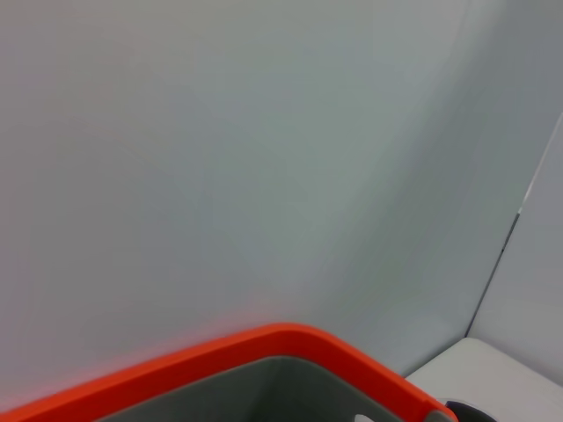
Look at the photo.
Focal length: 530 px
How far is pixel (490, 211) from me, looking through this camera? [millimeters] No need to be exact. 666mm.
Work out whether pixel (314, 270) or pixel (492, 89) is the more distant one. Pixel (492, 89).
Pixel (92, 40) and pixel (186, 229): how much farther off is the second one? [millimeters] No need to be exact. 81mm.
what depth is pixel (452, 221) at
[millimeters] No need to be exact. 596mm.
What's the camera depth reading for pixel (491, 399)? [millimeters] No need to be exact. 683mm.
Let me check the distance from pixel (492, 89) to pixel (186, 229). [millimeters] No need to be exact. 368mm.
